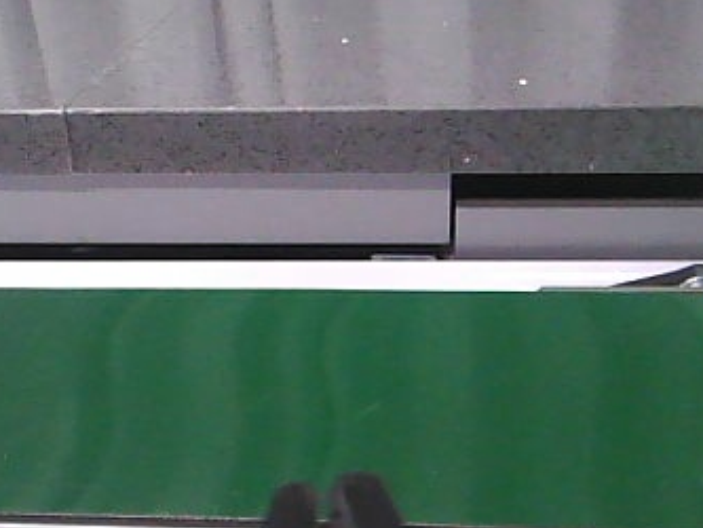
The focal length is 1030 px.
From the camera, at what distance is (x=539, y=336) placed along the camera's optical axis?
15.54 inches

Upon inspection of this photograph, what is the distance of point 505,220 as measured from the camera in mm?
629

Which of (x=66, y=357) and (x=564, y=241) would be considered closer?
(x=66, y=357)

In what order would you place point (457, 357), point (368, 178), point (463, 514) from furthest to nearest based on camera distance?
point (368, 178) → point (457, 357) → point (463, 514)

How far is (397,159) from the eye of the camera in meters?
0.595

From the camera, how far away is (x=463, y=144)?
58.9cm

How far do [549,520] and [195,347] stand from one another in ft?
0.531

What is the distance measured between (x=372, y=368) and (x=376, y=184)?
0.832 ft

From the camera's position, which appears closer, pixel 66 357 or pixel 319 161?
pixel 66 357

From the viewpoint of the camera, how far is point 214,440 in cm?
34.1

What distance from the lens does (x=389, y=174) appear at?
61.3 cm

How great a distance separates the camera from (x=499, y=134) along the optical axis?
0.585 m

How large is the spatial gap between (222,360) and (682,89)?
0.348 m

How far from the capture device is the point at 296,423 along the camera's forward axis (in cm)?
34.8

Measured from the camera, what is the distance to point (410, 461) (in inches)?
12.79

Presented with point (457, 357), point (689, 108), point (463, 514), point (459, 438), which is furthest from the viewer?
point (689, 108)

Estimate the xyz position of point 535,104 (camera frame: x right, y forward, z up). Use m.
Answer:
(0.103, 0.583, 0.089)

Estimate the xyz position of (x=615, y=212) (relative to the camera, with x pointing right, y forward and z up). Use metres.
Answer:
(0.157, 0.621, 0.031)

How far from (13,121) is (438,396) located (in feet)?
1.150

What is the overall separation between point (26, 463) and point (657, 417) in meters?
0.208

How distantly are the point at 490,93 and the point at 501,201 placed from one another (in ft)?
0.215

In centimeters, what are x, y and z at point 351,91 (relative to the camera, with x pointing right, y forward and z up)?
(0.0, 61.5, 10.2)

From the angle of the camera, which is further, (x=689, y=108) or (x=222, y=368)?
(x=689, y=108)
